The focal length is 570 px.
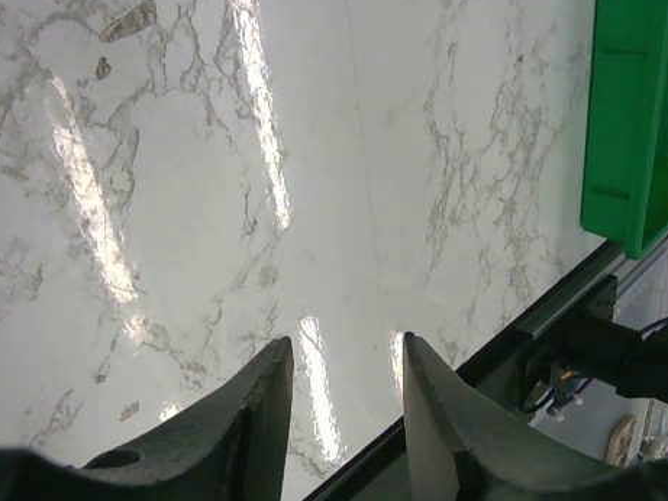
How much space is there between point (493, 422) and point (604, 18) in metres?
0.47

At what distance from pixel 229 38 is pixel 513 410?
461 mm

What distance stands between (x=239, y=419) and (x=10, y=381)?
177 mm

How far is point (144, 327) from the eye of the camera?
10.14 inches

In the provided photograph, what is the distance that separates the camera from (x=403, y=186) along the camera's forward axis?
35.6 cm

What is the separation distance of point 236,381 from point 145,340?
0.17 metres

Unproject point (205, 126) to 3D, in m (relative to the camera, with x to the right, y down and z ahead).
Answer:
(-0.056, -0.054, 0.252)

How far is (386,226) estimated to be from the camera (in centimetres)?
35.4

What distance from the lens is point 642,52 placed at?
0.44m

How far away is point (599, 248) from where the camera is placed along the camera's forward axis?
24.87 inches

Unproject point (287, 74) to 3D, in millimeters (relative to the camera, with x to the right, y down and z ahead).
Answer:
(-22, -84, 275)

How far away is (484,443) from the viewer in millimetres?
79

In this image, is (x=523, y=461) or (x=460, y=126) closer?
(x=523, y=461)

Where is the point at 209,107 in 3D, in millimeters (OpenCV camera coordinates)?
(-54, -62, 252)

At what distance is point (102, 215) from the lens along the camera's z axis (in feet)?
0.76

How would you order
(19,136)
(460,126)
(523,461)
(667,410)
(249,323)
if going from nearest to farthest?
(523,461), (19,136), (249,323), (460,126), (667,410)

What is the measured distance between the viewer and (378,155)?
333 mm

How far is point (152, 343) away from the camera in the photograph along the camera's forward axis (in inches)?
10.33

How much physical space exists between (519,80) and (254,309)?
0.26 m

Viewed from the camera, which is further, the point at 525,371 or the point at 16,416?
the point at 525,371

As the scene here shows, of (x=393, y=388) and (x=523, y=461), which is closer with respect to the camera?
(x=523, y=461)

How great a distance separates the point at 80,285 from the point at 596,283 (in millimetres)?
551

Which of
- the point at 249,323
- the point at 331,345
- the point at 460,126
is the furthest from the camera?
the point at 460,126
